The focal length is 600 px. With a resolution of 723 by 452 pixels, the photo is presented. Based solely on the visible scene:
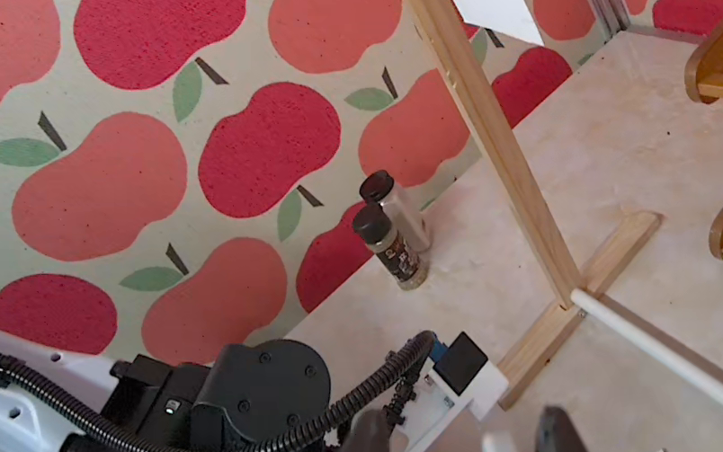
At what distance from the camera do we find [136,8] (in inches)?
27.81

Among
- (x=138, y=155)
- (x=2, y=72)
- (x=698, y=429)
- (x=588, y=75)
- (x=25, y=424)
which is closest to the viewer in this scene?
(x=25, y=424)

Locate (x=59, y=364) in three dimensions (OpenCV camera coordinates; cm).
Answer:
(-17.7, 7.2, 42.0)

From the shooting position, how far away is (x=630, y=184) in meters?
0.64

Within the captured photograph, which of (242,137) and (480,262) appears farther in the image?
(242,137)

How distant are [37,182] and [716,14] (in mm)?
857

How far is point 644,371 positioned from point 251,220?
528 millimetres

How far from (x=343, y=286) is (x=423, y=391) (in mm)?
461

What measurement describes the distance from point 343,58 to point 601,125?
35.1 centimetres

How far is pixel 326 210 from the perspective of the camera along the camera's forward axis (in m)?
0.88

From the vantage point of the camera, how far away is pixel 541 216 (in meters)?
0.51

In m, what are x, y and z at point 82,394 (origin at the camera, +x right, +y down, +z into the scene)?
(-0.157, 0.085, 0.405)

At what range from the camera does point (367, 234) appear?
0.71 meters

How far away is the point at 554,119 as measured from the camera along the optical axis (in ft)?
2.63

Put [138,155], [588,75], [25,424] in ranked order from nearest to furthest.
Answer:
[25,424] < [138,155] < [588,75]

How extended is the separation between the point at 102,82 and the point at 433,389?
0.54 meters

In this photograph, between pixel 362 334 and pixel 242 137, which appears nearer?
pixel 362 334

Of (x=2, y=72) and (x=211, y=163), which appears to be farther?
(x=211, y=163)

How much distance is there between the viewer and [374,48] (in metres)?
0.81

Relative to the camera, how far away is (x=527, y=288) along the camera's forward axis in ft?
2.08

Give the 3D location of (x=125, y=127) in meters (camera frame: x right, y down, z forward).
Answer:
(-0.273, -0.115, 0.756)

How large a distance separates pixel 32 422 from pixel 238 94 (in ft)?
1.54

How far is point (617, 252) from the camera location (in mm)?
575
